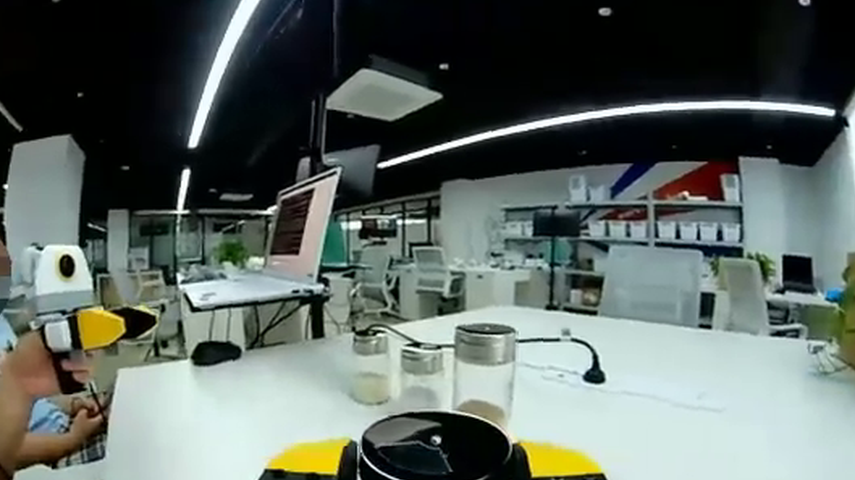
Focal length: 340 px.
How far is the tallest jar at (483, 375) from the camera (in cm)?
30.0
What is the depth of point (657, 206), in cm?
409.4
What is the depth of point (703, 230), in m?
3.543
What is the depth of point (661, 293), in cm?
118.8
